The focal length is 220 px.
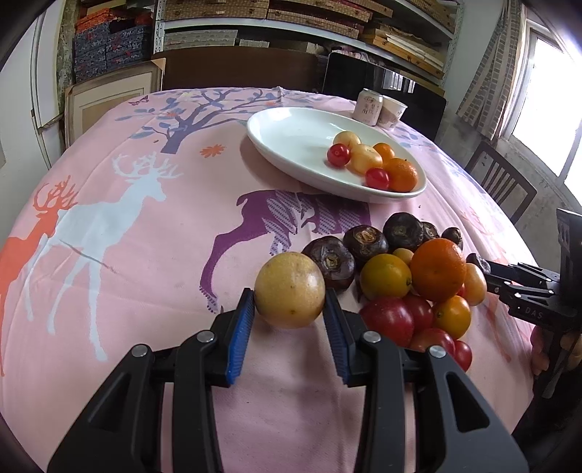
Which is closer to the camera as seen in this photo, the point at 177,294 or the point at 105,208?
the point at 177,294

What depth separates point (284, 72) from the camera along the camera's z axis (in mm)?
962

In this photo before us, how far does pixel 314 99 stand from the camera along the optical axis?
54.4cm

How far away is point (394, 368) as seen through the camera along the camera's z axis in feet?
0.19

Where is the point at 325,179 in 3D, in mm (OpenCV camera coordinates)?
(34, -53, 192)

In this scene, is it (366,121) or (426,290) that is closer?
(426,290)

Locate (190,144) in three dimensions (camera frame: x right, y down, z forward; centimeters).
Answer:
(-13.3, -13.0, 26.8)

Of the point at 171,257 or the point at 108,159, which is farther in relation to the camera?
the point at 108,159

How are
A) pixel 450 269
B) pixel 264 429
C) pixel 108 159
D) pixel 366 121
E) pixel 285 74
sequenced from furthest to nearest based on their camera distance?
pixel 285 74 > pixel 366 121 > pixel 108 159 > pixel 450 269 > pixel 264 429

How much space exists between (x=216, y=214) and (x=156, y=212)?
57 millimetres

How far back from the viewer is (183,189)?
8.01 inches

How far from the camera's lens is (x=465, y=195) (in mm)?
323

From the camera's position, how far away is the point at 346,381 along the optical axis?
0.208ft

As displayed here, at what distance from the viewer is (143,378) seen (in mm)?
50

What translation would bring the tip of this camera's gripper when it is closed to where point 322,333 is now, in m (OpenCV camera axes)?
(0.023, 0.025, 0.003)

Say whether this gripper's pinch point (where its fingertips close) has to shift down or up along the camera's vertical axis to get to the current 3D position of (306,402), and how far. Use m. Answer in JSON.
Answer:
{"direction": "down", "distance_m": 0.057}

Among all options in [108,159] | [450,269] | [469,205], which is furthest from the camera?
[469,205]

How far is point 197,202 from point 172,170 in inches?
2.73

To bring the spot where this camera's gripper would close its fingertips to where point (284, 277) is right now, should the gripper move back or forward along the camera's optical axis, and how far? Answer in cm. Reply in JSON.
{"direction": "back", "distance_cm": 2.5}

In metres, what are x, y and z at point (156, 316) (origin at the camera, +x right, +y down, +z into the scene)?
(-0.082, 0.048, 0.117)

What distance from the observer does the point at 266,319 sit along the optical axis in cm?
11.0

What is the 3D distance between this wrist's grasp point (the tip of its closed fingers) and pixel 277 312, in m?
0.03

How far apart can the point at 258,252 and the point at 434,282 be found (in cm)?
13.1

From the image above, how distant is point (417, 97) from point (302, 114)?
132.1 centimetres

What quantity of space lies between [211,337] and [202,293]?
0.227 ft

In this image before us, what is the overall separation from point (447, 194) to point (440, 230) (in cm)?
11.7

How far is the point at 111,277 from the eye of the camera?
123mm
